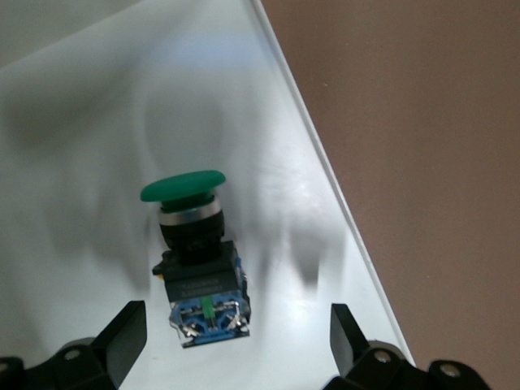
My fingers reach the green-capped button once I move 2.4 cm to the left, 6.5 cm up and 2.0 cm back.
